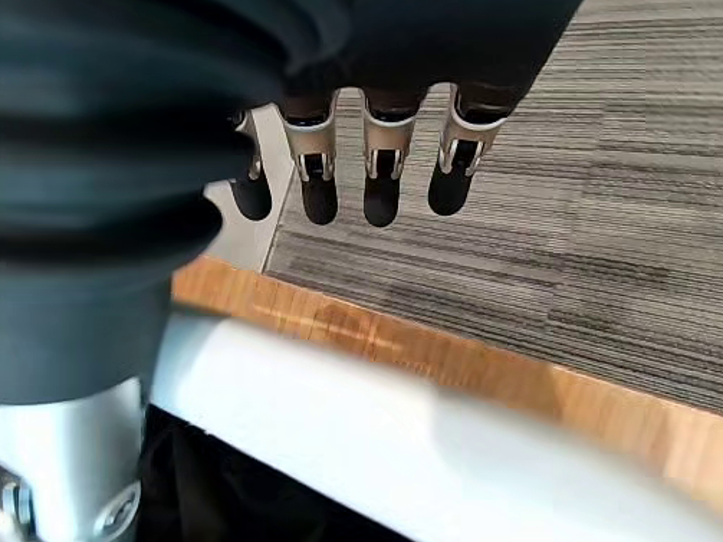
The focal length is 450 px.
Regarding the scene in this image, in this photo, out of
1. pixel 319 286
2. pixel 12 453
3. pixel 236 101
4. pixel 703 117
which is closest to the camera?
pixel 236 101

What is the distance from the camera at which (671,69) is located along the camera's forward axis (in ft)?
1.911

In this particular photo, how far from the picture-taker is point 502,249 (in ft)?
2.080

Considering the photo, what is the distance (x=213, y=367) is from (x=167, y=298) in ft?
0.064

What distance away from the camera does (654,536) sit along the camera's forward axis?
9.1 centimetres

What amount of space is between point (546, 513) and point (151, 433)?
15.0cm

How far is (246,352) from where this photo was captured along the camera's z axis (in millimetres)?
93

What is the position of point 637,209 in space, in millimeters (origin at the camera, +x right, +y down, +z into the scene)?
(329, -72, 563)

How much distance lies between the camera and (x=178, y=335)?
0.322 feet

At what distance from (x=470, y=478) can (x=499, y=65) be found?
77mm

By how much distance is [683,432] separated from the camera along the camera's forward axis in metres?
0.134

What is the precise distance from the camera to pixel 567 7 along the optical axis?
0.066 m

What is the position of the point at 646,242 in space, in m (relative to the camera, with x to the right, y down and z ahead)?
(0.334, -0.032, 0.551)

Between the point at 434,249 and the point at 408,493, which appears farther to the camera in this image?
the point at 434,249

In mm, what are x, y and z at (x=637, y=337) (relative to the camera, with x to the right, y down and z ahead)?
(320, 78, 532)

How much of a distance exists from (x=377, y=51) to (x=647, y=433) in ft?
0.419

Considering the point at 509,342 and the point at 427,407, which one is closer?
the point at 427,407

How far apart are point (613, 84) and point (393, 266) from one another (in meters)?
0.366

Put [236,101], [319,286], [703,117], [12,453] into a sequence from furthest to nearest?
[319,286] → [703,117] → [12,453] → [236,101]

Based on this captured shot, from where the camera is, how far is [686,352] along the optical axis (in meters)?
0.505

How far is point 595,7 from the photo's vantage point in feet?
2.117
